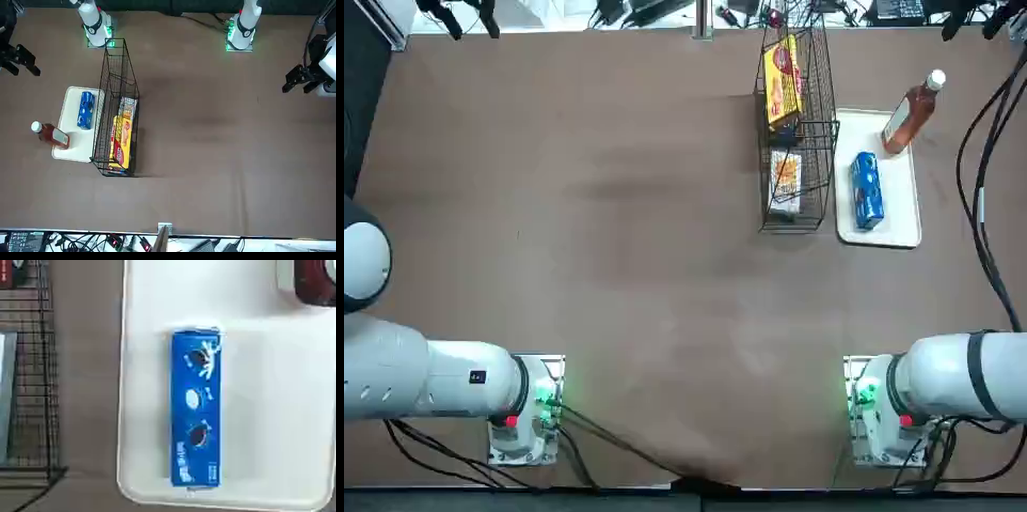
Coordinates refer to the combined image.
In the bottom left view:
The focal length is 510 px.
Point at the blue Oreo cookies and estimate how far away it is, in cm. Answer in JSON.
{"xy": [196, 409], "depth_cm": 55.2}
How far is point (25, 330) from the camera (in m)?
0.603
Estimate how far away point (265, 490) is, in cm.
63.0
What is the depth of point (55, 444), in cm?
62.5
